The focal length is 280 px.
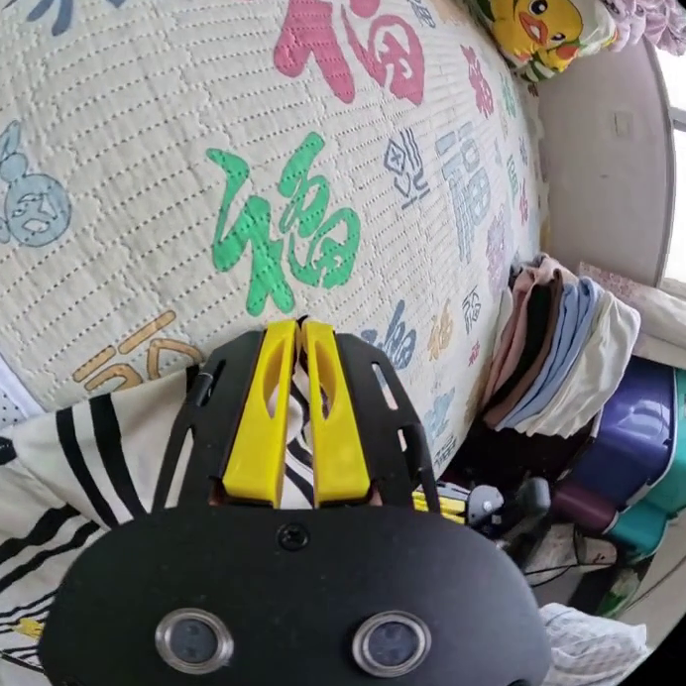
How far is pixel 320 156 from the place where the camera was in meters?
0.145

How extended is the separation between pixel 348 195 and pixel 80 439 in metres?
0.214

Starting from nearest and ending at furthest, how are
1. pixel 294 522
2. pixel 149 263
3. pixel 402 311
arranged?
pixel 294 522 < pixel 149 263 < pixel 402 311

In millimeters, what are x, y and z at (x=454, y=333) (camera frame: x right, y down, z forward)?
(148, -11, 357)

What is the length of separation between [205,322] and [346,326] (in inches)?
3.99

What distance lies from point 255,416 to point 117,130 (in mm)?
134

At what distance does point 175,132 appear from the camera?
8.9cm

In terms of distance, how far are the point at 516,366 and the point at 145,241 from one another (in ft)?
2.146

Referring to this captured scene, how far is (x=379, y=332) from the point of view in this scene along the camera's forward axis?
9.13 inches

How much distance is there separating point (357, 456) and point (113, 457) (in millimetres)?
136

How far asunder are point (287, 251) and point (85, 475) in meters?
0.173

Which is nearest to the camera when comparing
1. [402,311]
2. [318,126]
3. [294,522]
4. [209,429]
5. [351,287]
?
[294,522]

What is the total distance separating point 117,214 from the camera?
86 mm

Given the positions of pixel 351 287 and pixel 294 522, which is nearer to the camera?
pixel 294 522

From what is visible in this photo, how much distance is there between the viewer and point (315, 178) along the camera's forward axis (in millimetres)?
147

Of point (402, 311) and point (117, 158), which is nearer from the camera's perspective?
point (117, 158)

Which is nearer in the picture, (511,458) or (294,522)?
(294,522)

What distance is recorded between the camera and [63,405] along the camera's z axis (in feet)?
0.295

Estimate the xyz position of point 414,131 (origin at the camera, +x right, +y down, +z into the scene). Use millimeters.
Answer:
(70, -182, 199)

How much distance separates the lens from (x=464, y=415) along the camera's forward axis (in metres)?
0.540

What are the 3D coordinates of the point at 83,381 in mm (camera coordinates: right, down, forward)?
(-122, 22, 95)

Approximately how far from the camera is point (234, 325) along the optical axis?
142 millimetres

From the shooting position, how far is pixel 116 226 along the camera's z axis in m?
0.087
